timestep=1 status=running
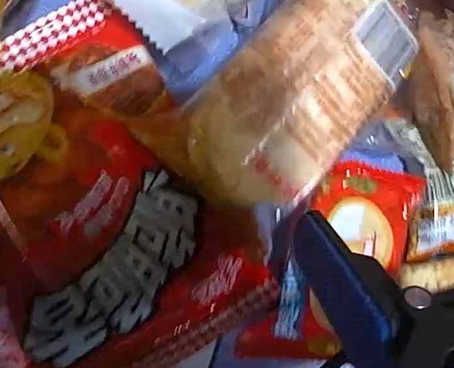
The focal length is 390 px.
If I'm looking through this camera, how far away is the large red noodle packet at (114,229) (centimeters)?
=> about 9.6 cm
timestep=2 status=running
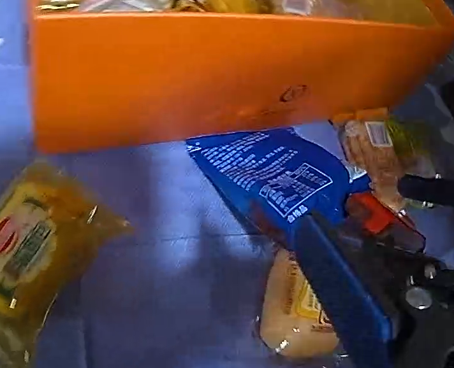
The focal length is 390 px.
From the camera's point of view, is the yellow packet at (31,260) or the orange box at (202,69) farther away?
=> the orange box
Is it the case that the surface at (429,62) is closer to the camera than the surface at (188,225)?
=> no
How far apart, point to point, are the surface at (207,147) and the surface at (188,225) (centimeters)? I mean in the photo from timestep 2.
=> about 5.4 cm
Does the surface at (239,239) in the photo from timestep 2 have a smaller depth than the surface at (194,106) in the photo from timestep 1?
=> no
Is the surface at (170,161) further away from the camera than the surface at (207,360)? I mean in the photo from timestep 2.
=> yes
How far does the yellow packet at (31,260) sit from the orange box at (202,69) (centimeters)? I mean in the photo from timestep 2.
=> about 12.5 cm
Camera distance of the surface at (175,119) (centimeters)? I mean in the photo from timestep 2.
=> about 22.9 cm
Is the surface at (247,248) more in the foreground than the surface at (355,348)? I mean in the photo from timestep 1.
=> no
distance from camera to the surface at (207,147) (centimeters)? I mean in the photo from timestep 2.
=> about 26.0 cm
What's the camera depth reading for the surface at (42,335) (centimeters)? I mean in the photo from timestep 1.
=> about 8.2 cm
